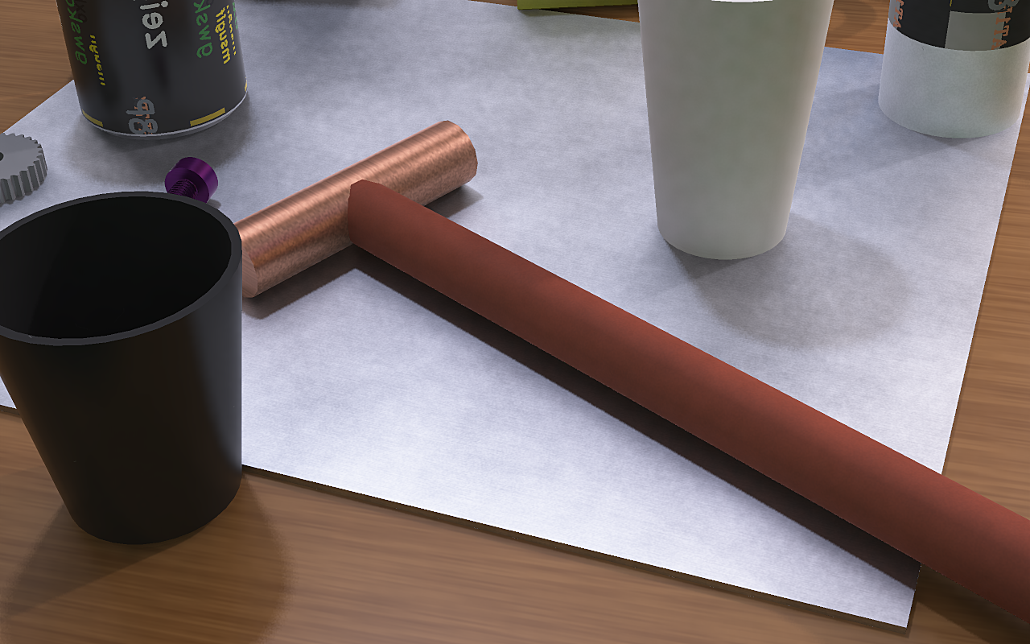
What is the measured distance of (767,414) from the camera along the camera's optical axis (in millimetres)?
447

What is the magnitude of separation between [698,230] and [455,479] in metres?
0.15

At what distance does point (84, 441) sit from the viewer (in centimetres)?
41.4

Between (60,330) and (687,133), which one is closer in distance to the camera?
(60,330)

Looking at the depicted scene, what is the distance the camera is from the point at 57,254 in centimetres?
44.7

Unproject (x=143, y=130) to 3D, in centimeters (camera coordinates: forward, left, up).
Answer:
(64.0, 15.9, 8.2)

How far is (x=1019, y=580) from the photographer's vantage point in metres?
0.40

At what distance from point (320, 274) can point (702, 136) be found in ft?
0.49

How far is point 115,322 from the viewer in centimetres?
46.5

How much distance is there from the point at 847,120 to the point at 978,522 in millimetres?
275

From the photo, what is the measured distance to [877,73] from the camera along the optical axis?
26.60 inches

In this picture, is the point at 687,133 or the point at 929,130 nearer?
the point at 687,133

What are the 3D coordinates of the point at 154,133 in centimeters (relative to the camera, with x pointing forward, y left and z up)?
(64.1, 15.5, 8.1)

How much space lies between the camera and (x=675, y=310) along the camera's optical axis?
53.3cm

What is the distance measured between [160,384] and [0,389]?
5.14 inches

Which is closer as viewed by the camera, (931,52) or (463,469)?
(463,469)

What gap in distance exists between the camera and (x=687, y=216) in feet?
1.81
